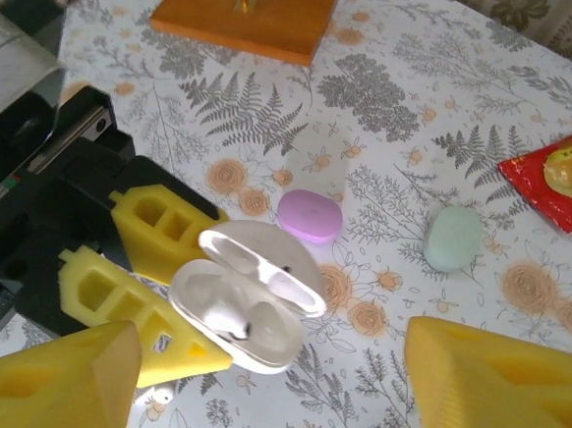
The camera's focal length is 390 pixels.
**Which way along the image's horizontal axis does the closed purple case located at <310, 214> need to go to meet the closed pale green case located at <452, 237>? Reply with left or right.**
right

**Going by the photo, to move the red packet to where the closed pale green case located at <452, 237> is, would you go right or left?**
left

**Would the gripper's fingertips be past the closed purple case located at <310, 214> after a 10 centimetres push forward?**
no

